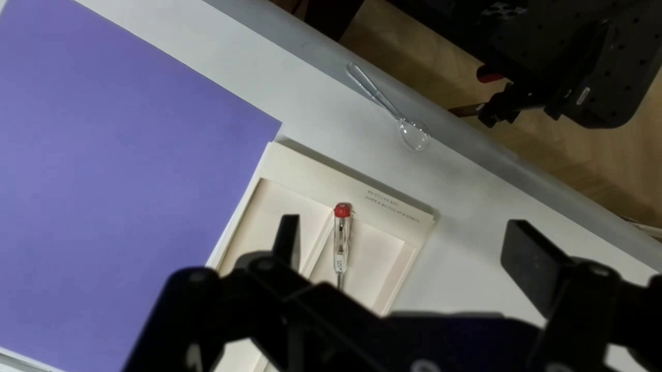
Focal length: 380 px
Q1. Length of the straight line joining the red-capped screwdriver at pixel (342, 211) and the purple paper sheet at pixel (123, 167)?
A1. About 21.4 centimetres.

